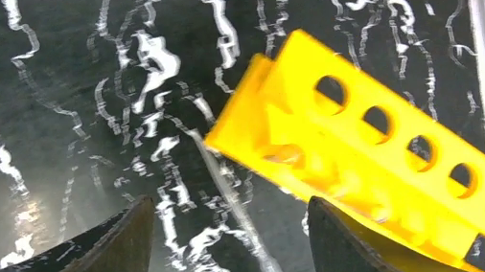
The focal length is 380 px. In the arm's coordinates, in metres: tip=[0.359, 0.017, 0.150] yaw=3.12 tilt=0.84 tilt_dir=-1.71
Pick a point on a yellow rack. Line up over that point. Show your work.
Yellow rack: at (357, 147)
Going straight down, the gripper lands at: (212, 177)
Error right in the picture ≈ 0.076 m
Error up in the picture ≈ 0.023 m
Picture right, in the arm's axes = (cos(yaw), sin(yaw)) = (cos(3.12), sin(3.12)) = (-1.000, 0.022)
Picture up, in the arm's axes = (-sin(yaw), cos(yaw)) = (-0.022, -1.000)
Move = error right · picture right + error up · picture up = 0.076 · (-1.000, 0.022) + 0.023 · (-0.022, -1.000) = (-0.077, -0.021) m
Goal = tip + move = (0.359, 0.017) + (-0.077, -0.021) = (0.282, -0.004) m
Length of the move = √((-0.077)² + (-0.021)²) = 0.080 m
Lined up before the move (within 0.02 m)? 0.080 ≥ 0.02, so no
